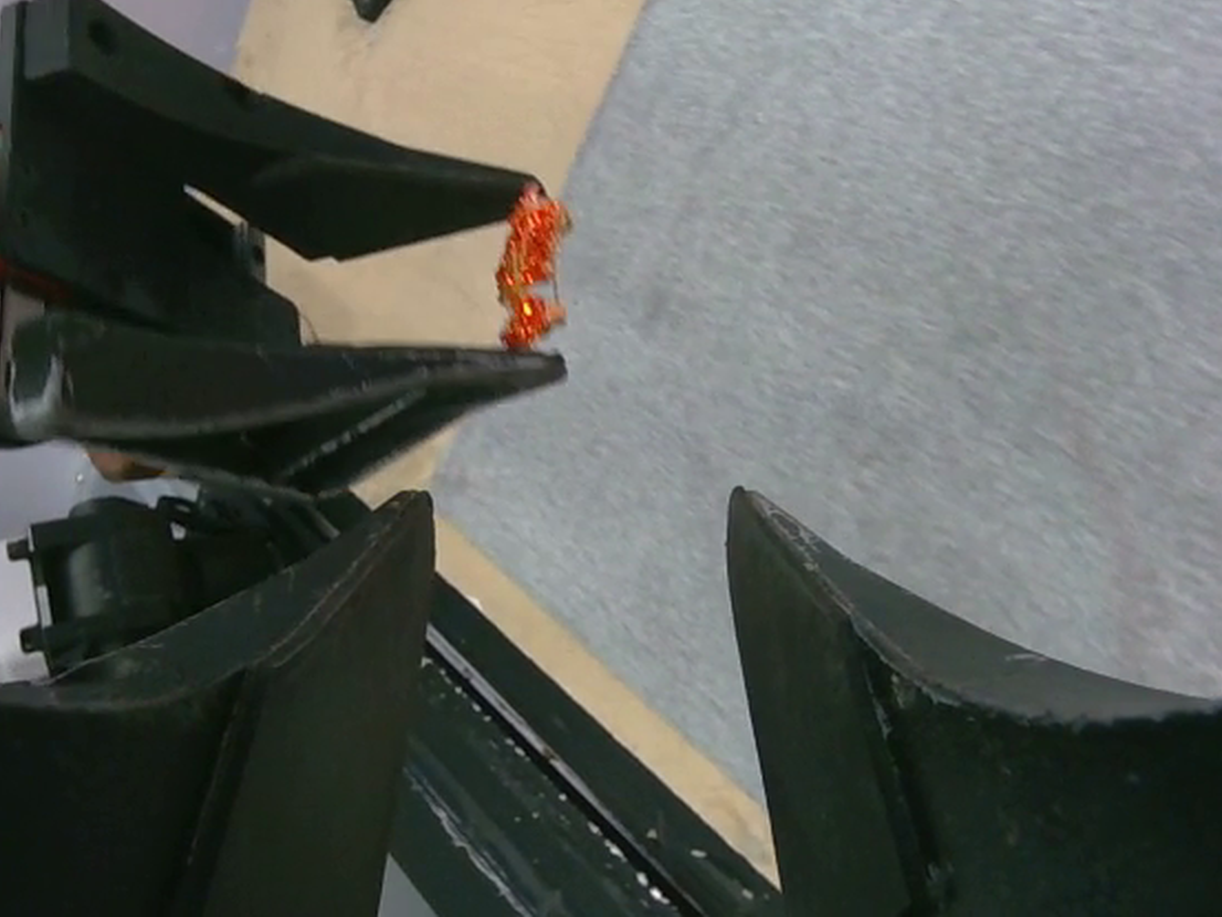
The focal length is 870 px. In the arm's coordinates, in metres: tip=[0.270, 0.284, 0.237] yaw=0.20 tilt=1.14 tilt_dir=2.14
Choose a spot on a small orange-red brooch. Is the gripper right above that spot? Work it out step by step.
Small orange-red brooch: pixel (540, 222)
Going straight down, the gripper lands at: (942, 512)
Error right in the image ≈ -0.040 m
Error up in the image ≈ 0.068 m
Image right, in the arm's axes = (cos(yaw), sin(yaw)) = (cos(0.20), sin(0.20)) = (0.980, 0.199)
Image up, in the arm's axes = (-sin(yaw), cos(yaw)) = (-0.199, 0.980)
Move = error right · image right + error up · image up = -0.040 · (0.980, 0.199) + 0.068 · (-0.199, 0.980) = (-0.053, 0.059) m
Goal = tip + move = (0.270, 0.284) + (-0.053, 0.059) = (0.217, 0.343) m
Length of the move = √((-0.053)² + 0.059²) = 0.079 m
Lined up (within 0.02 m)? 0.079 ≥ 0.02, so no
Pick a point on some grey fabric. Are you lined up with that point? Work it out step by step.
Grey fabric: pixel (918, 259)
Going straight down, the gripper lands at: (942, 512)
Error right in the image ≈ -0.003 m
Error up in the image ≈ 0.096 m
Image right, in the arm's axes = (cos(yaw), sin(yaw)) = (cos(0.20), sin(0.20)) = (0.980, 0.199)
Image up, in the arm's axes = (-sin(yaw), cos(yaw)) = (-0.199, 0.980)
Move = error right · image right + error up · image up = -0.003 · (0.980, 0.199) + 0.096 · (-0.199, 0.980) = (-0.022, 0.093) m
Goal = tip + move = (0.270, 0.284) + (-0.022, 0.093) = (0.248, 0.377) m
Length of the move = √((-0.022)² + 0.093²) = 0.096 m
Lined up (within 0.02 m)? 0.096 ≥ 0.02, so no
